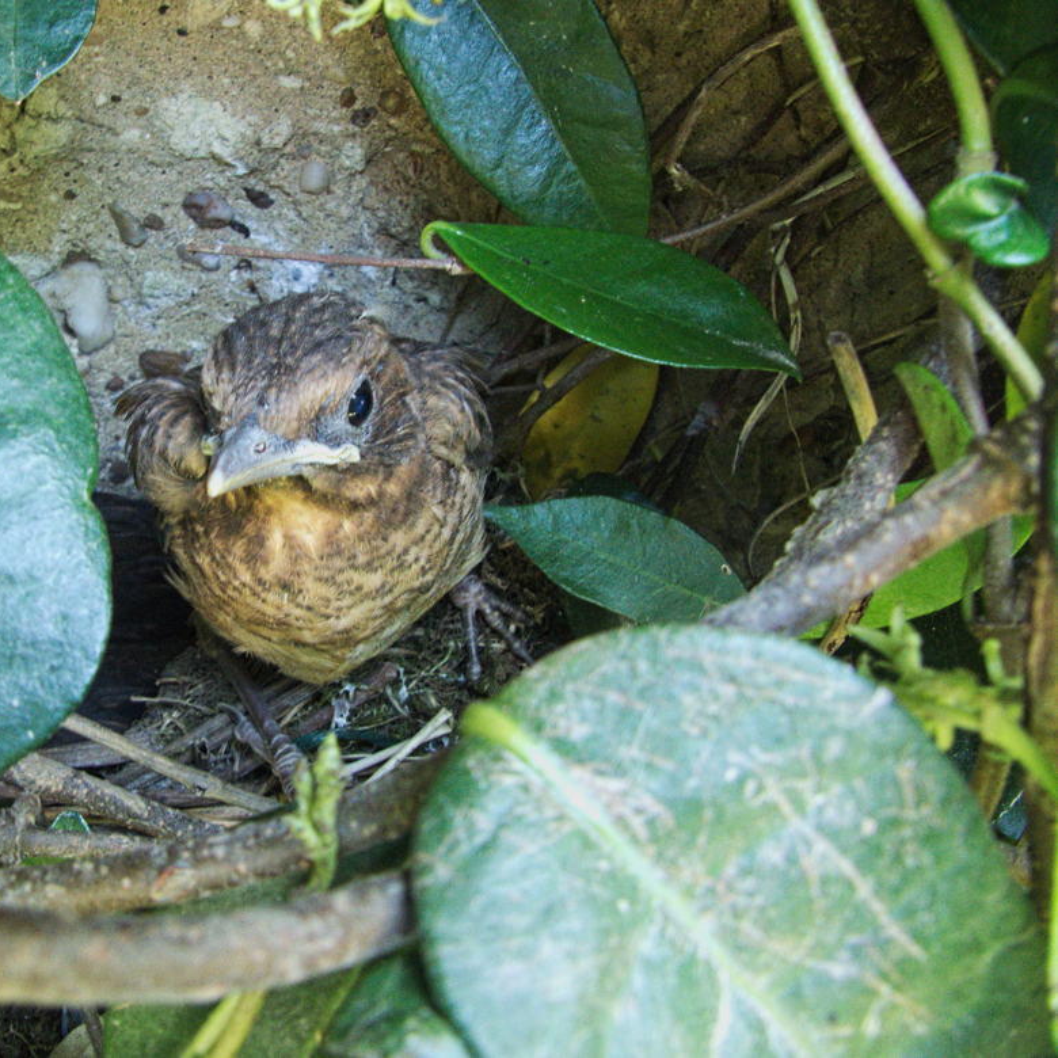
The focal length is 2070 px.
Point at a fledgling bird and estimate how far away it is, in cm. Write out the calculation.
Location: (314, 480)
Endpoints: (289, 297), (342, 674)
Size in pixels = √((342 - 289)² + (674 - 297)²) = 381 px
Actual size ≈ 8.5 cm
Distance from the camera = focal length × actual size / size in pixels = 2070 × 8.5 / 381 = 46.2 cm
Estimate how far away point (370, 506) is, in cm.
45.7
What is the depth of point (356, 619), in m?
0.462
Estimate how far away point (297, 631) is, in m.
0.467
